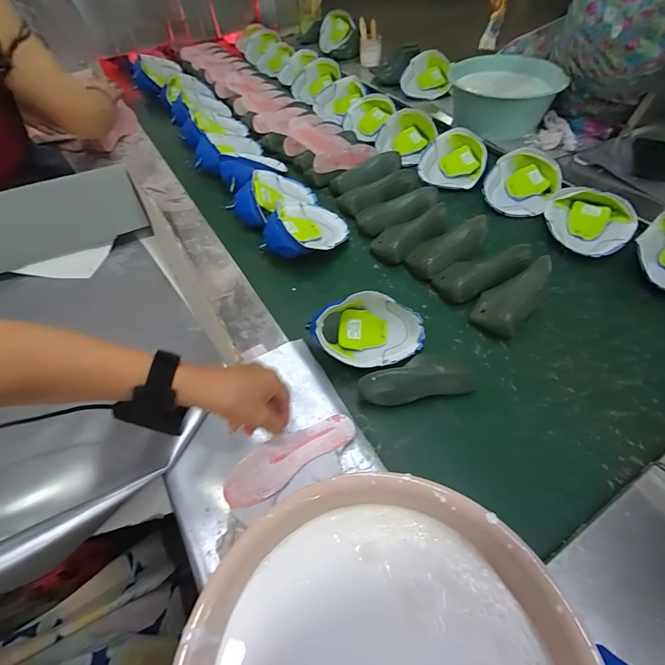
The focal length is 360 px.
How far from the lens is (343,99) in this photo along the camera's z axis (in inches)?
46.42

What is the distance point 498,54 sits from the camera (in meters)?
1.108

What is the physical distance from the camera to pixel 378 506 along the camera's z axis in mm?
360

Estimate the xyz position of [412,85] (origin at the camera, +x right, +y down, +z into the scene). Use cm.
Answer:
(28.7, -88.2, 128.6)

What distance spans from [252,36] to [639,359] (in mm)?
1912

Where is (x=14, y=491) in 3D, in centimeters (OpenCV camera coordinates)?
(-40.3, 20.2, 45.6)

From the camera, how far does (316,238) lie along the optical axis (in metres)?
0.759

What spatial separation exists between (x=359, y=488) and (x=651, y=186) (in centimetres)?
101.9

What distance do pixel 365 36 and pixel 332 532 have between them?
1.733 m

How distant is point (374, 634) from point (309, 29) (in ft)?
7.074

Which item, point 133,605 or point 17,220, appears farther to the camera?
point 17,220

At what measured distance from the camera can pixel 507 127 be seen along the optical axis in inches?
40.71

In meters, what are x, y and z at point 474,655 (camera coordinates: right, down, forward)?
(0.115, 0.262, 0.292)

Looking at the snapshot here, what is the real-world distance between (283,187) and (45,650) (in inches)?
34.10

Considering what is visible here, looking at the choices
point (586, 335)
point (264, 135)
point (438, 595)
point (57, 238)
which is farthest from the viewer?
point (264, 135)

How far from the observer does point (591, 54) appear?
834 millimetres

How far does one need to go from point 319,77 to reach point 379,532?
57.50 inches

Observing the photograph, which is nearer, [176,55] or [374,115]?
[374,115]

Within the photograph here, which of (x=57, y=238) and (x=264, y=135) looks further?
(x=264, y=135)

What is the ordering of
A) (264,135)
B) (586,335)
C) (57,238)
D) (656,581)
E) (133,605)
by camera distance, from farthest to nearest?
(264,135) → (57,238) → (586,335) → (133,605) → (656,581)

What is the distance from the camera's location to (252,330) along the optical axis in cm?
62.3

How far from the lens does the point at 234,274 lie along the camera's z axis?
0.709 metres

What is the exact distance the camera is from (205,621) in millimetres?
284
